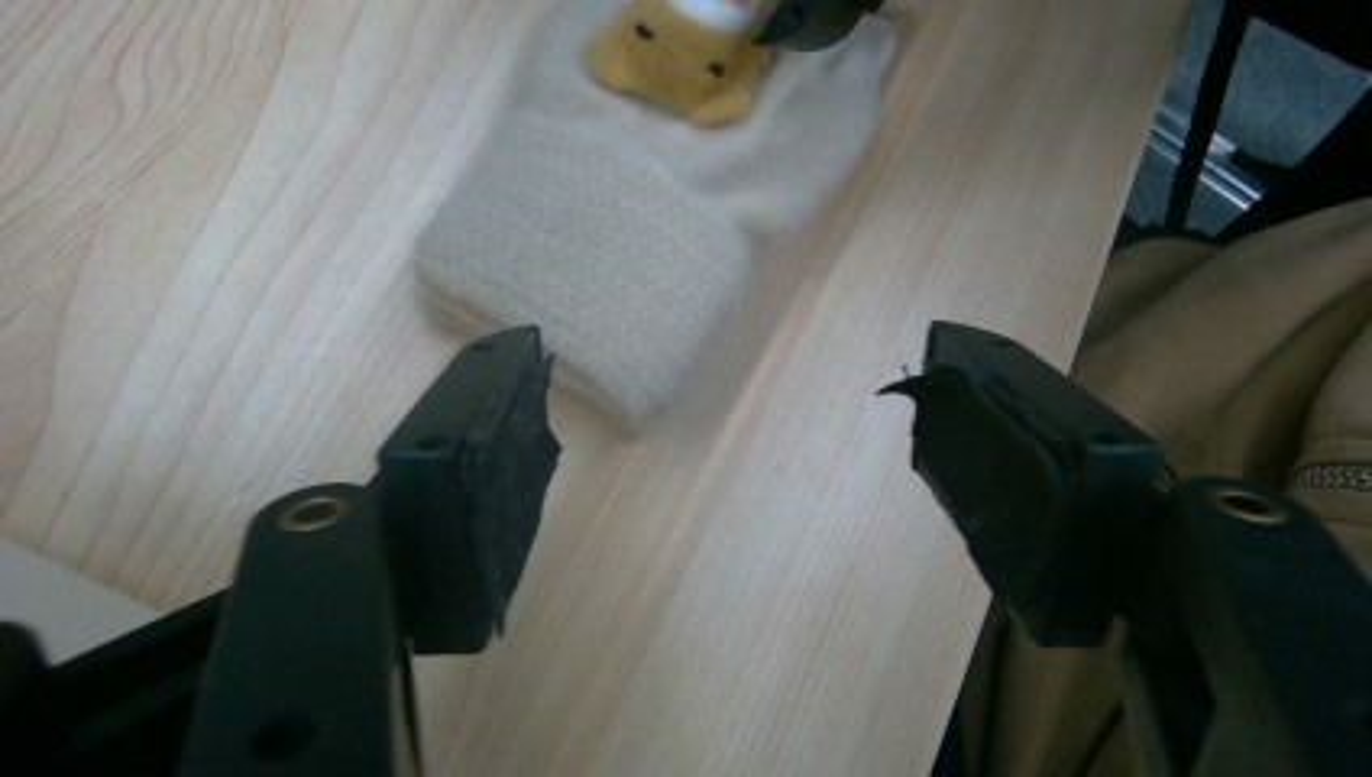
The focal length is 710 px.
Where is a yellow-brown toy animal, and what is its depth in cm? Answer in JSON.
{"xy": [674, 56], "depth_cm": 16.2}
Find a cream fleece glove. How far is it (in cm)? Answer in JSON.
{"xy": [613, 215], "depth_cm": 16.1}
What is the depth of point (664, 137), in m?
0.166
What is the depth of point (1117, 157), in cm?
24.6
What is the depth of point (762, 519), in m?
0.194
